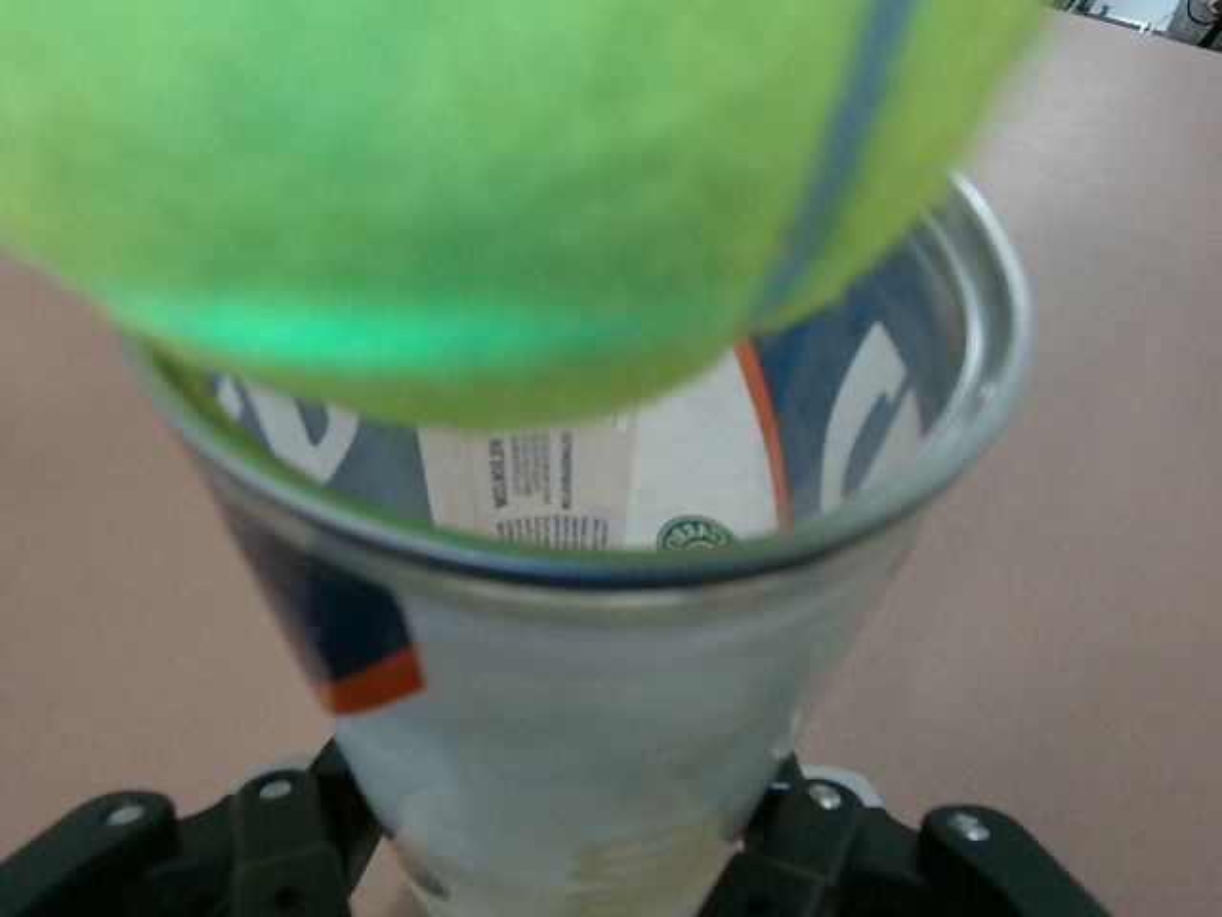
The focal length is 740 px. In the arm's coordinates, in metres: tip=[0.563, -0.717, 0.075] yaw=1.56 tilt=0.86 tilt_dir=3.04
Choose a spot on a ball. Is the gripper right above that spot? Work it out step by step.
Ball: at (514, 190)
Going straight down, the gripper lands at: (570, 746)
Error right in the picture ≈ -0.013 m
Error up in the picture ≈ 0.027 m
Picture right, in the arm's axes = (cos(yaw), sin(yaw)) = (cos(1.56), sin(1.56)) = (0.011, 1.000)
Picture up, in the arm's axes = (-sin(yaw), cos(yaw)) = (-1.000, 0.011)
Move = error right × picture right + error up × picture up = -0.013 × (0.011, 1.000) + 0.027 × (-1.000, 0.011) = (-0.027, -0.013) m
Goal = tip + move = (0.563, -0.717) + (-0.027, -0.013) = (0.536, -0.730) m
Length of the move = √((-0.027)² + (-0.013)²) = 0.030 m
Lined up (within 0.02 m)? 0.030 ≥ 0.02, so no
